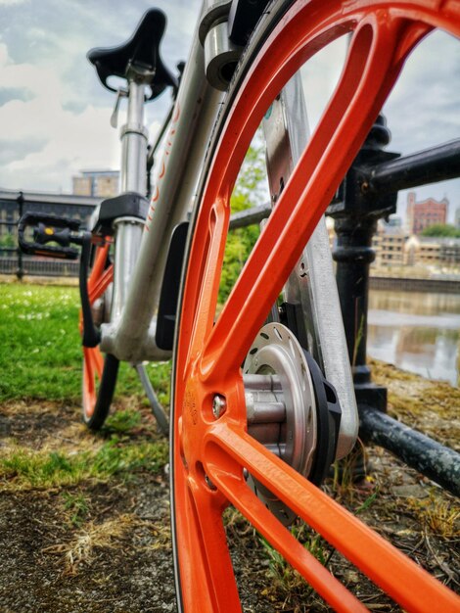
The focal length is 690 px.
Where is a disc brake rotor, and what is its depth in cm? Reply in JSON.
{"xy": [296, 405], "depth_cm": 52.8}
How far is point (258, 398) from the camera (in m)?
0.540
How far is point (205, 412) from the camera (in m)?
0.573
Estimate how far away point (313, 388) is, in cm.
51.2
